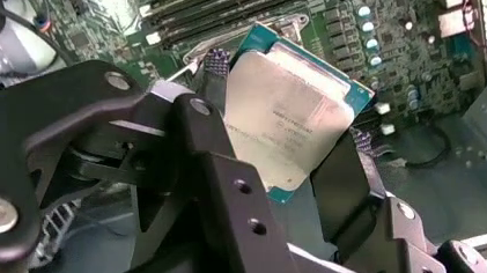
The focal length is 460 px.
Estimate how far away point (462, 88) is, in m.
0.348
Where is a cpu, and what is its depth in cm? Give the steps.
Position in the image: (289, 120)
Edge pixels: (226, 80), (330, 150)
Size in pixels = sqrt((330 - 226)^2 + (150 - 80)^2) = 125 px
Actual size ≈ 3.9 cm
Depth = focal length * actual size / size in pixels = 460 * 3.9 / 125 = 14.4 cm
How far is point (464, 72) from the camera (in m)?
0.356
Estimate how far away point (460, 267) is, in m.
0.105
